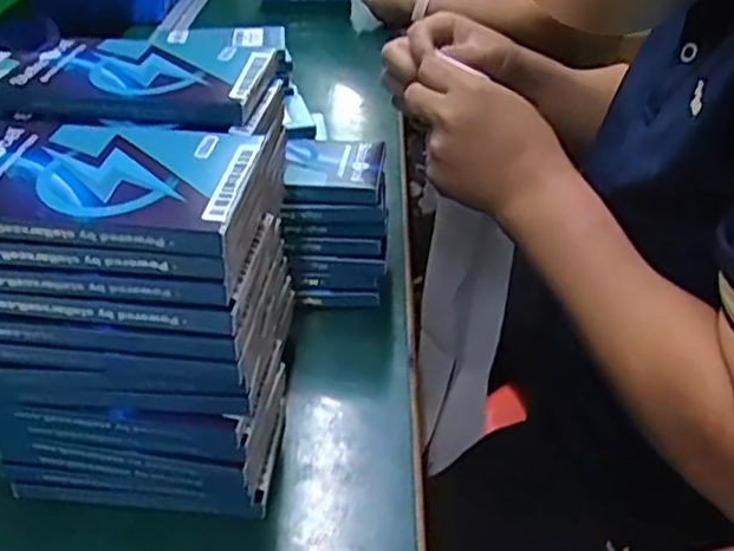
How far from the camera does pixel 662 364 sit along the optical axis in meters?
0.424

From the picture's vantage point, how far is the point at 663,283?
0.449 m

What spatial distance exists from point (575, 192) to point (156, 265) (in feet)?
0.933

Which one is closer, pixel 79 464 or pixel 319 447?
pixel 79 464

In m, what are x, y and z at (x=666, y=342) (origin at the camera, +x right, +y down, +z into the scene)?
(0.166, 0.037, 0.430)

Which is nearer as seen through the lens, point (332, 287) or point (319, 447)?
point (319, 447)

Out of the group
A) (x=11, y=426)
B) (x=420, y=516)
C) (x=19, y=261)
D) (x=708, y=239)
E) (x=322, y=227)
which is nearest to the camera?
(x=19, y=261)

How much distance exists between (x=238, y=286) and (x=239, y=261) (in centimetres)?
1.1

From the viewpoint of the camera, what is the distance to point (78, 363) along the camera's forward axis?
333mm

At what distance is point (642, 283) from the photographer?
45.2 centimetres

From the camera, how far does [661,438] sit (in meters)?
0.428

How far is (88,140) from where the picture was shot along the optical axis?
1.120 ft

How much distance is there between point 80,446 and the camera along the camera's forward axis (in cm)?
36.4

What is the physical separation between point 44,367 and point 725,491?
358 millimetres

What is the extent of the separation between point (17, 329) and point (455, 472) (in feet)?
1.572

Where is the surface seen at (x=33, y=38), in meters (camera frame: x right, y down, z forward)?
(-0.392, -0.279, 0.868)

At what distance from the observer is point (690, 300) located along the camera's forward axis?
1.442 feet

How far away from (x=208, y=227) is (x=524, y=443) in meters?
0.466

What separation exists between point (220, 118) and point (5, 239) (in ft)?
0.379

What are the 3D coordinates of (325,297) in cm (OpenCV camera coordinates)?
(-2.9, 1.5, 53.3)

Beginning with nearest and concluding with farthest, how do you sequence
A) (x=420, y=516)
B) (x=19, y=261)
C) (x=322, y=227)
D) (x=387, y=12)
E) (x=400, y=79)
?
(x=19, y=261)
(x=420, y=516)
(x=322, y=227)
(x=400, y=79)
(x=387, y=12)

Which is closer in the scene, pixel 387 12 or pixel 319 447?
pixel 319 447

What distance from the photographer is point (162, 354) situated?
0.326 m
